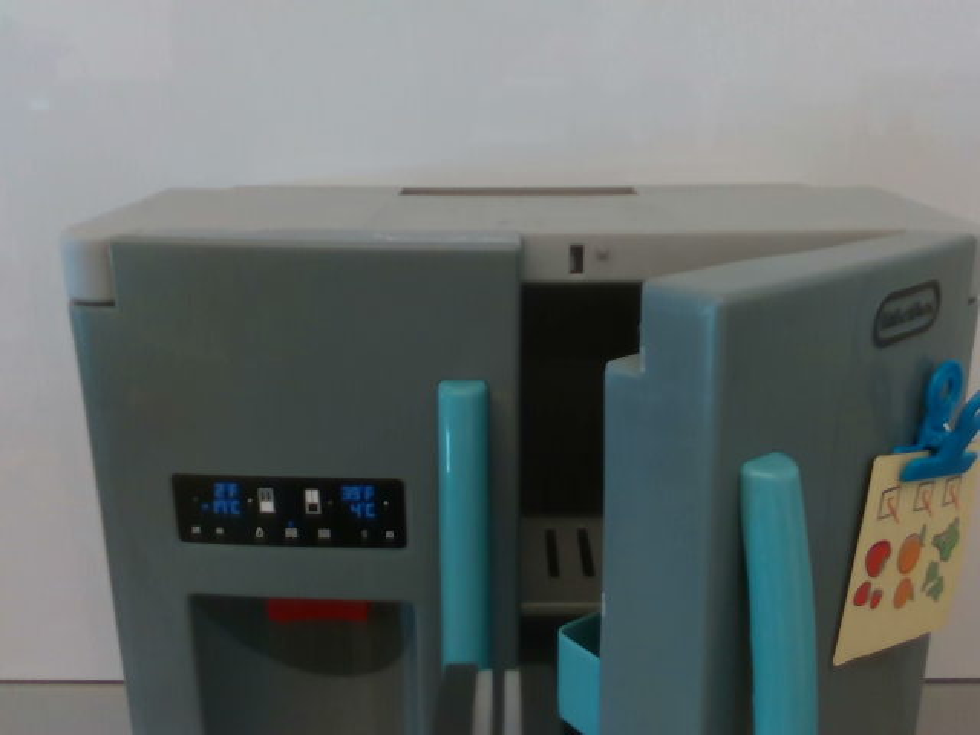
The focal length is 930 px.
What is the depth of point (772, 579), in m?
0.266
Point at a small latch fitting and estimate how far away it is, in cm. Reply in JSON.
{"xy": [579, 261], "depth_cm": 34.7}
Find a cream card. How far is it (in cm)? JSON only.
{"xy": [904, 564], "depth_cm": 33.6}
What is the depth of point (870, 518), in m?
0.317
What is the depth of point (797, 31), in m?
0.541
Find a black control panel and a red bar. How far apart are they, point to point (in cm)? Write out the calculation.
Black control panel: pixel (288, 509), depth ≈ 34.4 cm
Red bar: pixel (319, 610), depth ≈ 38.7 cm
Offset in the image plane ≈ 4.8 cm
Depth offset = 38.7 − 34.4 = 4.3 cm
Distance = √(offset in the image plane² + depth offset²) = √(4.8² + 4.3²) = 6.4 cm
